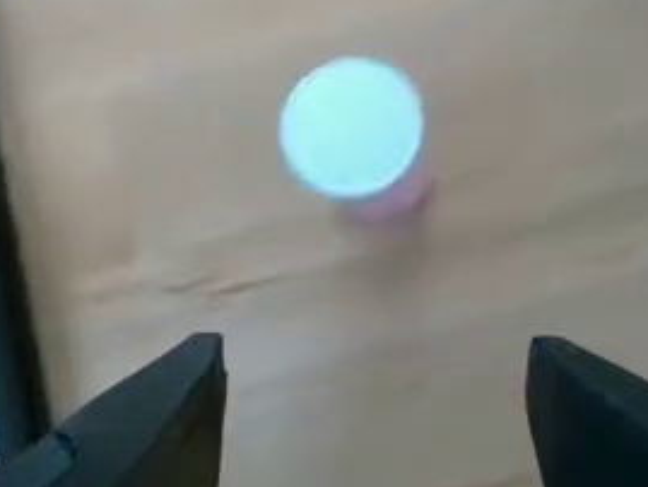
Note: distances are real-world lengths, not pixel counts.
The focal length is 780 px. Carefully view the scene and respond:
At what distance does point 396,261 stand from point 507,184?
35mm

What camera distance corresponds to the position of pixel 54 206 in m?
0.223

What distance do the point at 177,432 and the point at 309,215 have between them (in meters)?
0.135

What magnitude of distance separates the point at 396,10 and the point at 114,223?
97 millimetres

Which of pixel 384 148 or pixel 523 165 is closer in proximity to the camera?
pixel 384 148

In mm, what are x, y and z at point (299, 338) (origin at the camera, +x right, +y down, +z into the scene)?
(-6, 25, 207)

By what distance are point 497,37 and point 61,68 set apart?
0.405 ft

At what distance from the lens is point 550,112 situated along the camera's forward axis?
0.656 ft

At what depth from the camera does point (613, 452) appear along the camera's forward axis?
0.083 m

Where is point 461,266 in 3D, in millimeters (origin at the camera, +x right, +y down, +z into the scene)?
(35, 6, 201)

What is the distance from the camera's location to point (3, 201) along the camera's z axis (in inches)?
8.63

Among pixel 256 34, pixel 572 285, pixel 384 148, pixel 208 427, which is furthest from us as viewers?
pixel 256 34

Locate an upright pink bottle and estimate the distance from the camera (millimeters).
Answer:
(352, 136), 144 millimeters

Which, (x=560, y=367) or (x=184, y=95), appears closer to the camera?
(x=560, y=367)

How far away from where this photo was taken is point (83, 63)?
8.83 inches

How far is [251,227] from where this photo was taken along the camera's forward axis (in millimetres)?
212

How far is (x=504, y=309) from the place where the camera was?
198mm

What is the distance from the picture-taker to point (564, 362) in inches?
3.76
